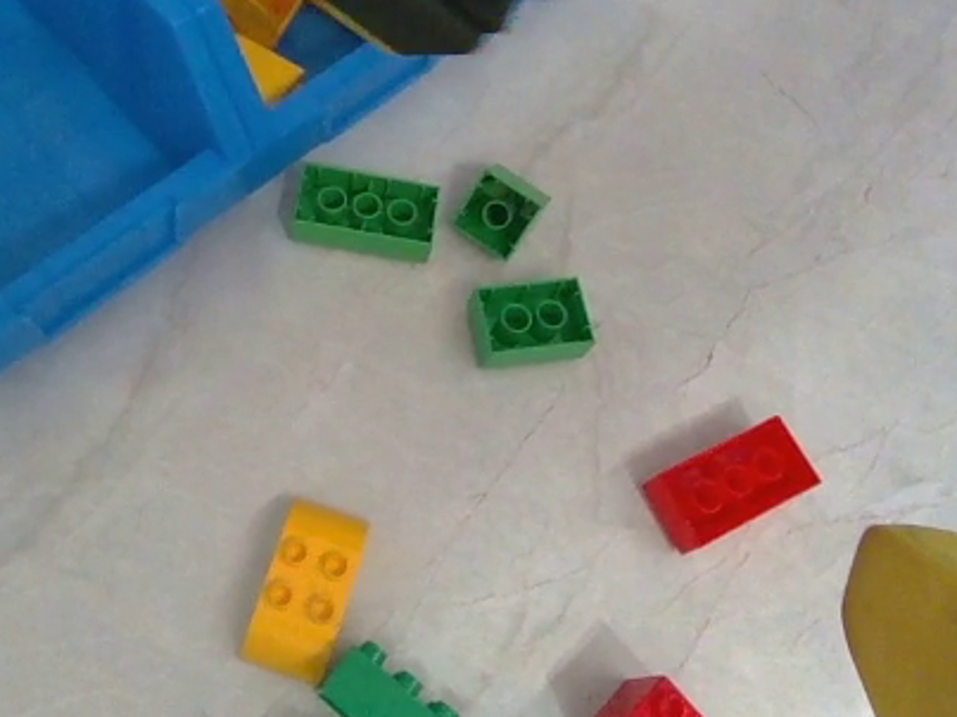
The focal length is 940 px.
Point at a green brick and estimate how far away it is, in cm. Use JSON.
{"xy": [537, 321], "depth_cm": 40.4}
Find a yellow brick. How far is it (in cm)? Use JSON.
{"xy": [317, 563], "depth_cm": 35.0}
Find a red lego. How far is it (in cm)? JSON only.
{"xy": [706, 497], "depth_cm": 37.6}
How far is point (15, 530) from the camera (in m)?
0.362
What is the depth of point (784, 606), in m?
0.378
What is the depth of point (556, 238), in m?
0.449
